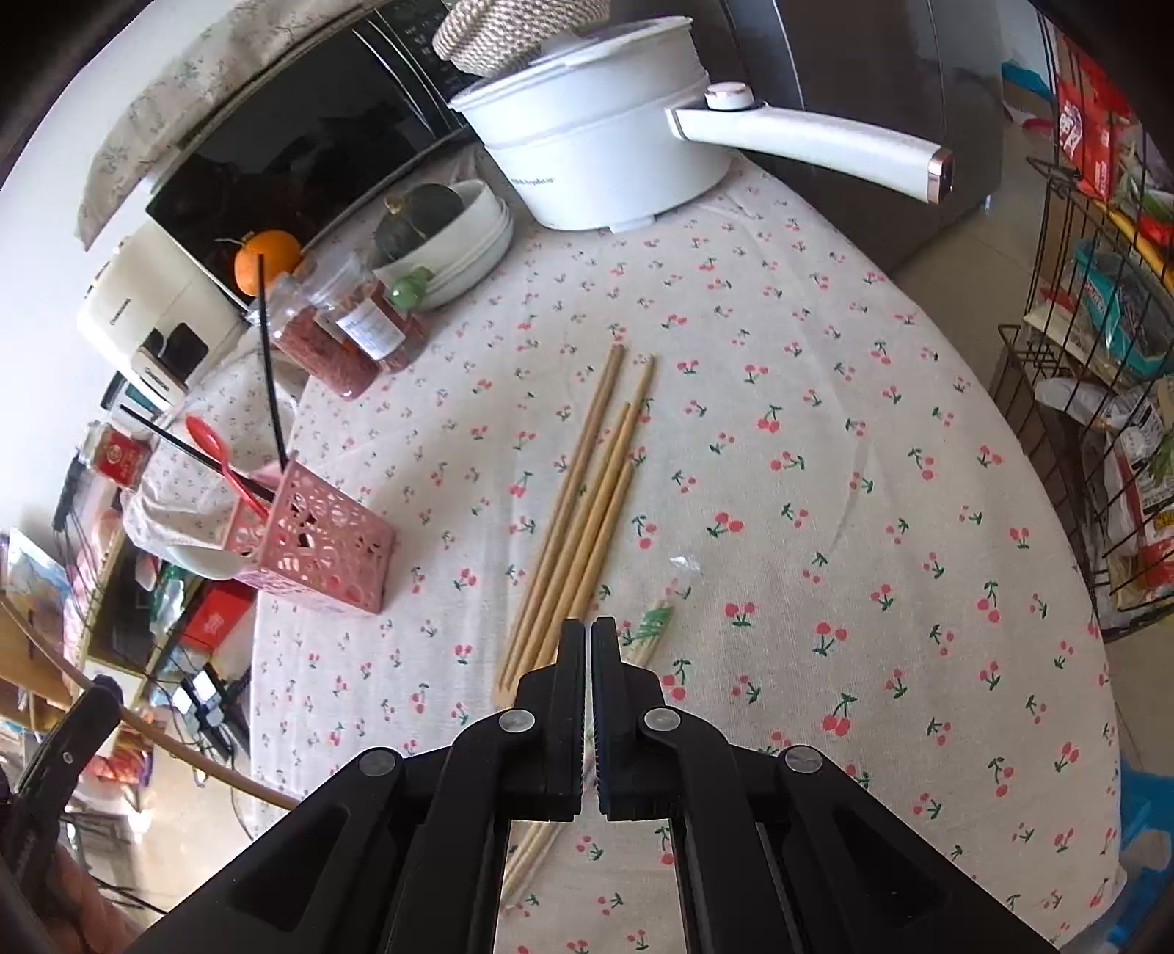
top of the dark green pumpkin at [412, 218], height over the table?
Measured up from the table, the highest point of the dark green pumpkin at [412, 218] is at 4.6 inches.
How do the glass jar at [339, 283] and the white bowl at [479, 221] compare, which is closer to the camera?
Of the glass jar at [339, 283] and the white bowl at [479, 221], the shallower in depth is the glass jar.
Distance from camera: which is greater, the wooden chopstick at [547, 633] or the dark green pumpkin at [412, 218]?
Of the wooden chopstick at [547, 633] and the dark green pumpkin at [412, 218], the more distant from the viewpoint is the dark green pumpkin.
